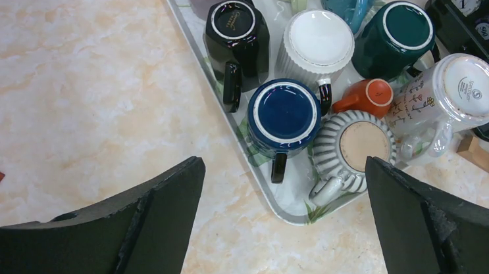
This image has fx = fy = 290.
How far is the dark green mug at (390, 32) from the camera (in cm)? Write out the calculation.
True size ≈ 9.2 cm
Edges: (384, 5), (399, 73)
Size in the image = √((399 - 384)² + (73 - 5)²) = 70 px
Distance = focal length · true size / size in the image = 290 · 9.2 / 70 = 38.1 cm
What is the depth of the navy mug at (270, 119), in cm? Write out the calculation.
True size ≈ 7.8 cm
Edges: (248, 103), (305, 146)
Size in the image = √((305 - 248)² + (146 - 103)²) = 71 px
Distance = focal length · true size / size in the image = 290 · 7.8 / 71 = 31.9 cm
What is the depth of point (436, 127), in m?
0.32
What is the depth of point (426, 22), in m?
0.36
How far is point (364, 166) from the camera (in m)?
0.32
